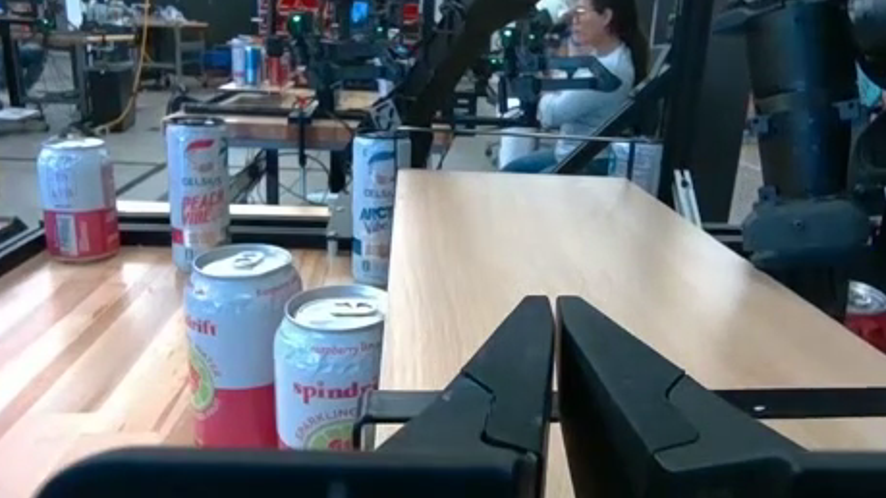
How far must the end effector move forward until its tips are level with the red canned beverage @ (x=871, y=321)?
(1) 4.3 in (2) 8.9 in (3) 2.1 in
2
The red canned beverage @ (x=871, y=321) is on the left or the right of the end effector?
(1) left (2) right
2
